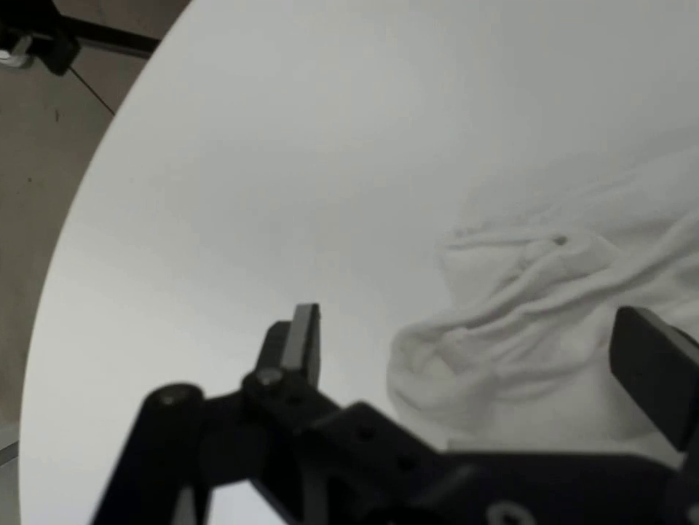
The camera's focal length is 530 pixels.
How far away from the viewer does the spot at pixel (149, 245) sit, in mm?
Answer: 273
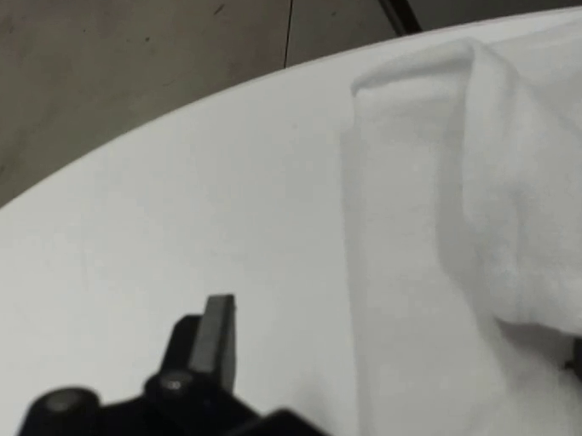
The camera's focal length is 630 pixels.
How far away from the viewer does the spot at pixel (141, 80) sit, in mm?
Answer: 1427
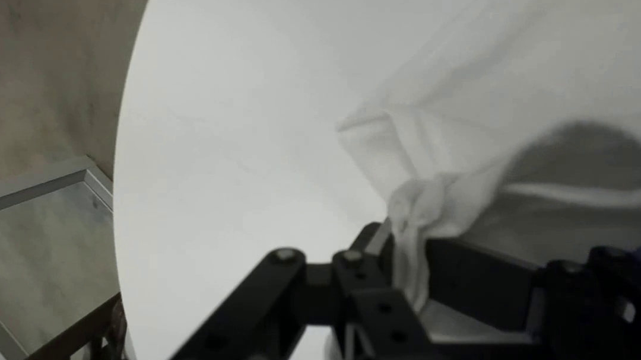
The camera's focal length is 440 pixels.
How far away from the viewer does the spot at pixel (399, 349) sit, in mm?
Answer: 84
